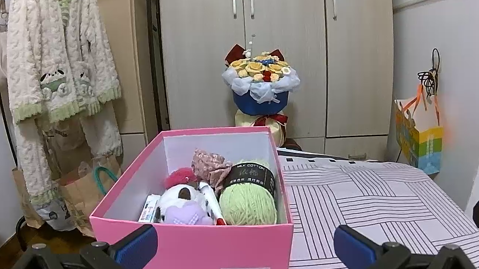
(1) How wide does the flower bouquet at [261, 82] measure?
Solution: About 261 millimetres.
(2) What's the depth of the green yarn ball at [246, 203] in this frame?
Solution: About 355 millimetres.
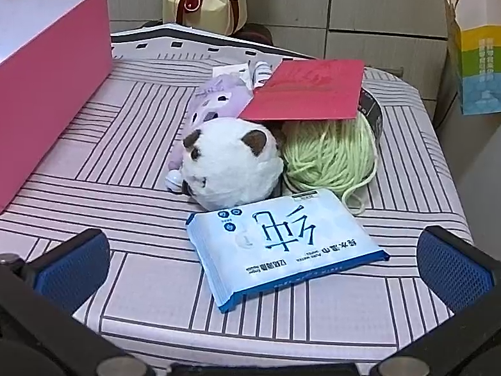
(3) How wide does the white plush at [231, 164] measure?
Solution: About 75 millimetres.
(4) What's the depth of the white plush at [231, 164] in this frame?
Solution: About 338 millimetres.
